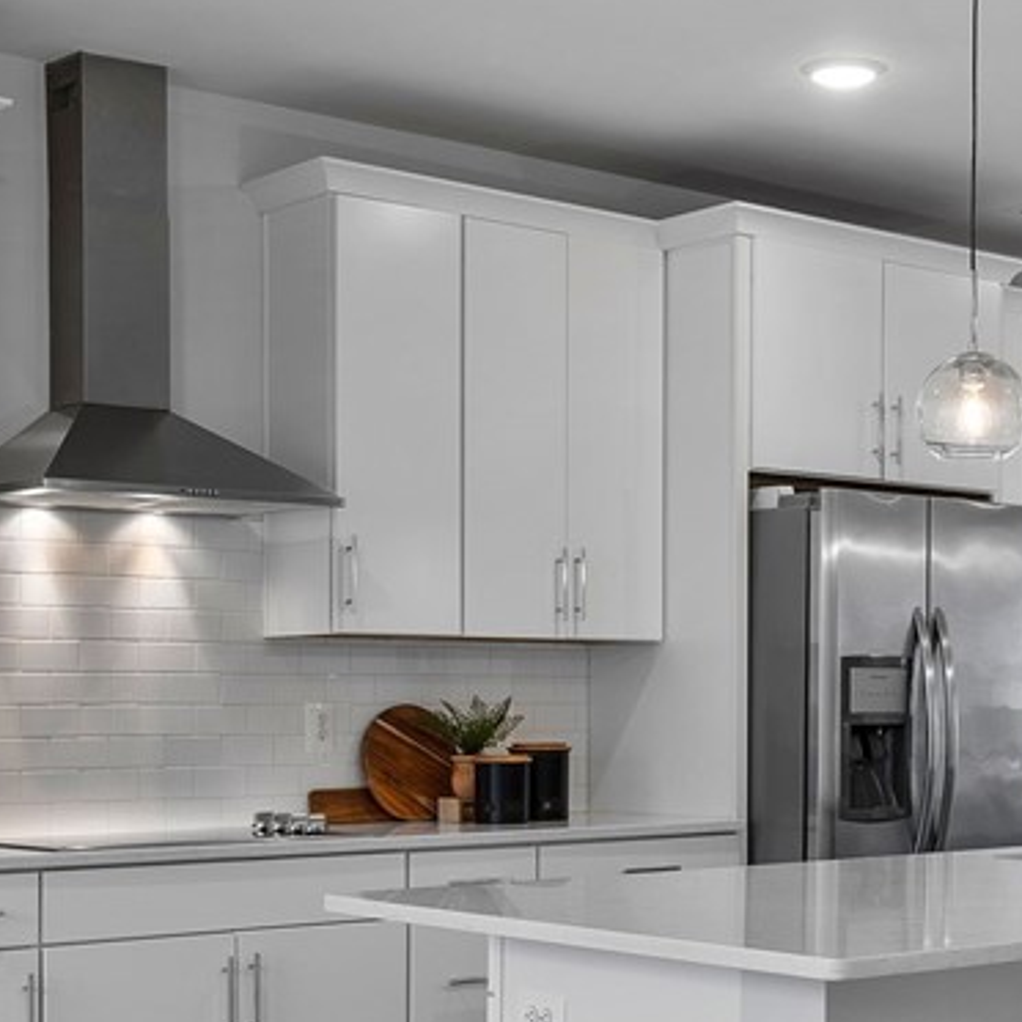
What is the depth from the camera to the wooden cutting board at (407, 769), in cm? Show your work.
Edge pixels: (406, 703), (406, 822)
Real span across the view ≈ 30.6 cm
Span in pixels = 822 - 703 = 119 px
Focal length ≈ 2270 px
Distance from the camera = focal length * real span / span in pixels = 2270 * 30.6 / 119 = 583.7 cm
